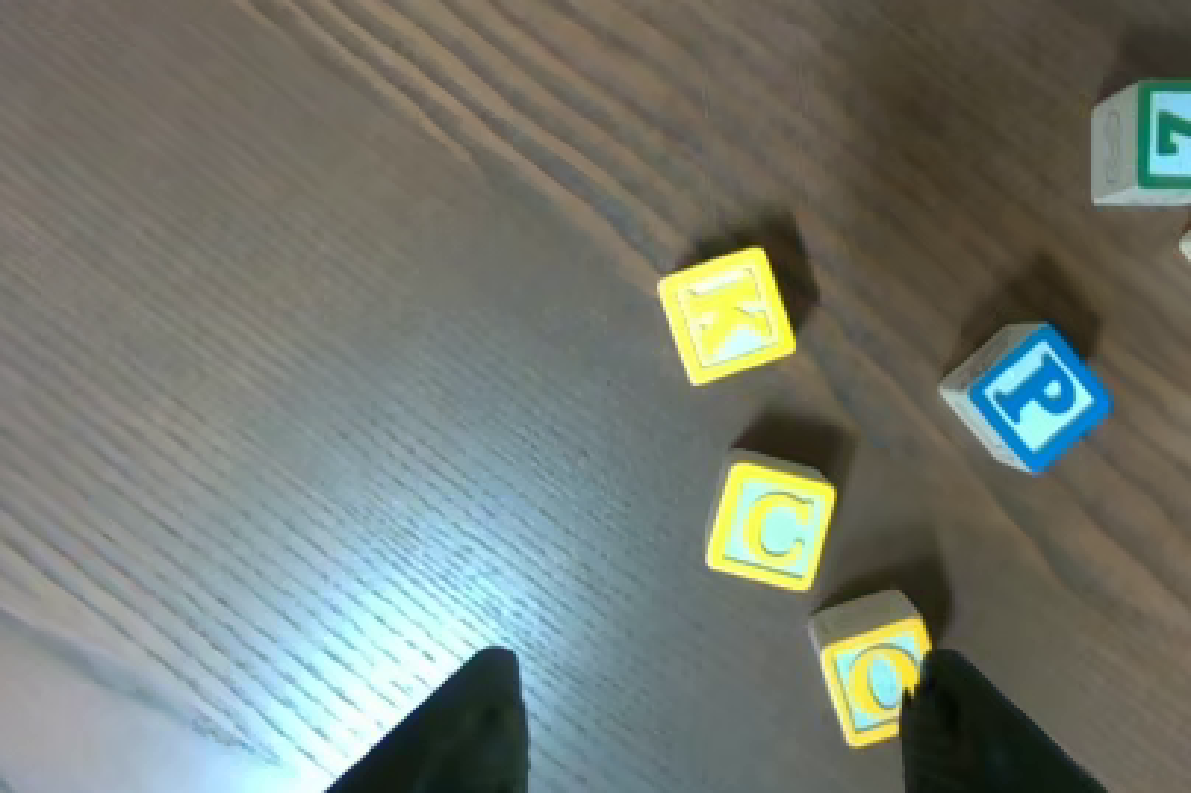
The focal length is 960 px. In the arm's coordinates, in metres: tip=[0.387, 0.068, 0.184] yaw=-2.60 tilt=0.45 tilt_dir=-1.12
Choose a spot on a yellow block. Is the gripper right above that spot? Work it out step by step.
Yellow block: at (723, 308)
Where the gripper would land: (675, 475)
Gap right in the picture ≈ 0.011 m
Gap up in the picture ≈ 0.048 m
Picture right, in the arm's axes = (cos(yaw), sin(yaw)) = (cos(-2.60), sin(-2.60)) = (-0.857, -0.516)
Picture up, in the arm's axes = (-sin(yaw), cos(yaw)) = (0.516, -0.857)
Move = gap right * picture right + gap up * picture up = 0.011 * (-0.857, -0.516) + 0.048 * (0.516, -0.857) = (0.015, -0.047) m
Target = tip + move = (0.387, 0.068) + (0.015, -0.047) = (0.402, 0.021) m
Distance to move = sqrt(0.015^2 + (-0.047)^2) = 0.049 m
Lined up (within 0.02 m)? 0.049 >= 0.02, so no
